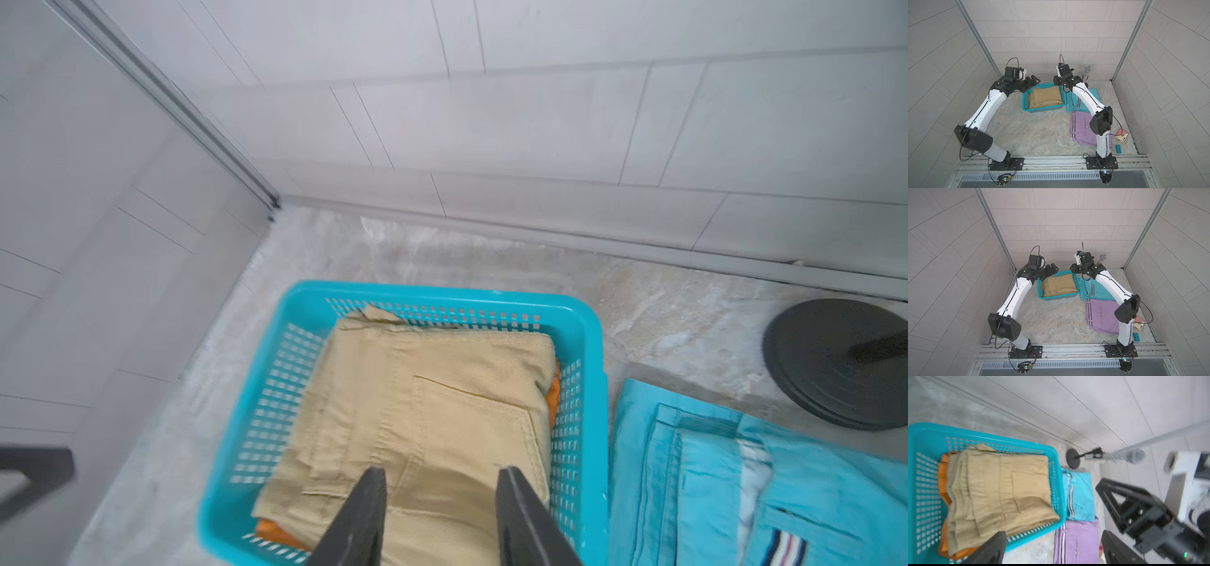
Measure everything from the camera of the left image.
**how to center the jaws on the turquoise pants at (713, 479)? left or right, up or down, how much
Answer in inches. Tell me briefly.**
Shift 8 in to the right and 6 in down.

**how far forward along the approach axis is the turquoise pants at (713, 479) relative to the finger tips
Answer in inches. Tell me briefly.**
4 in ahead.

